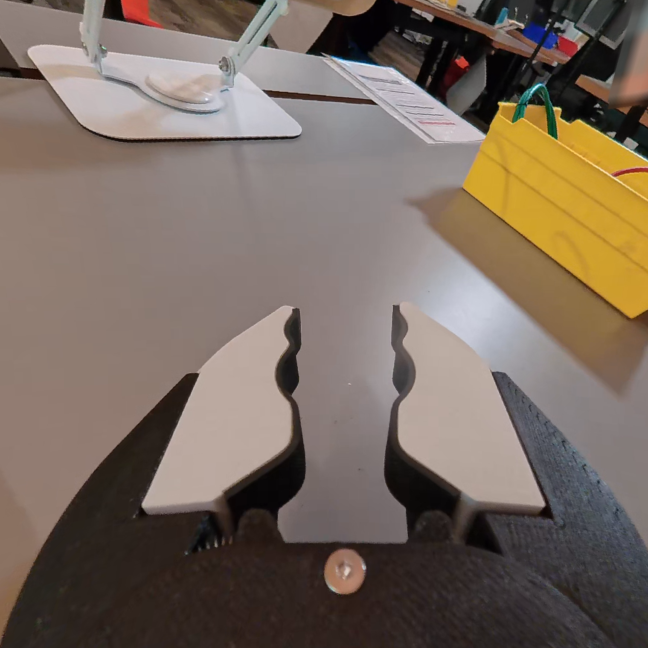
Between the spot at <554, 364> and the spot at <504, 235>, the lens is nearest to the spot at <554, 364>.
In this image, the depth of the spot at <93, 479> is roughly 70 mm.
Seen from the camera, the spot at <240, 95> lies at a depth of 434 mm.
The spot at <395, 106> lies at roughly 603 mm from the camera.
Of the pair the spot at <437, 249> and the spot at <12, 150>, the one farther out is the spot at <437, 249>.
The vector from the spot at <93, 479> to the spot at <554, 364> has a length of 328 mm.
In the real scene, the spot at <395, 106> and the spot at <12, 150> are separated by 545 mm, point to point.
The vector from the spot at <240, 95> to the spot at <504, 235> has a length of 362 mm.
